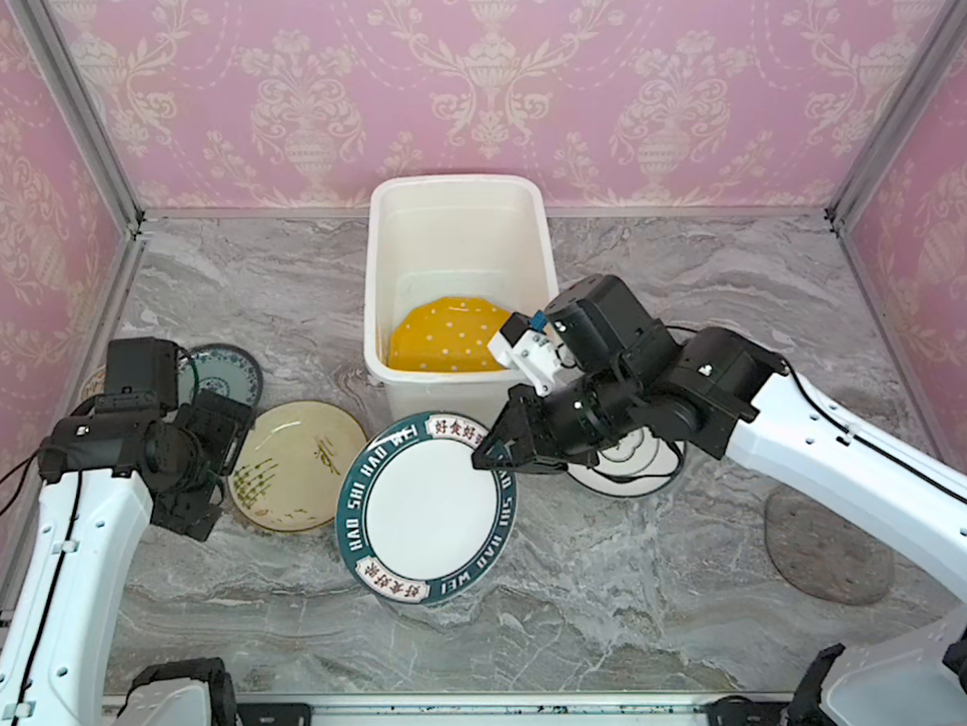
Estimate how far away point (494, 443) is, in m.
0.693
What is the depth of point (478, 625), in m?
0.833
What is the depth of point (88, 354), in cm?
112.4
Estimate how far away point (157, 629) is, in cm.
83.0
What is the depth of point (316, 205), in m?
1.261
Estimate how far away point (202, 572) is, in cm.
87.2
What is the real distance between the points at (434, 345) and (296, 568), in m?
0.334
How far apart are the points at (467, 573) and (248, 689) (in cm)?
32.8
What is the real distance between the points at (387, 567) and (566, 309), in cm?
29.7
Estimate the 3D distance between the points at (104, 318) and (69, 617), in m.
0.791
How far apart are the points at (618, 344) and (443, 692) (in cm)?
46.9
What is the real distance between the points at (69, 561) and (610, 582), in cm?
60.3
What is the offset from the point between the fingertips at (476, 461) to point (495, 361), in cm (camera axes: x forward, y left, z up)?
-0.6, -1.7, 9.5
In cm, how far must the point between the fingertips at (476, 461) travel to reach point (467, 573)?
10.5
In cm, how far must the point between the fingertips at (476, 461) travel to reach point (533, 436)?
11.1
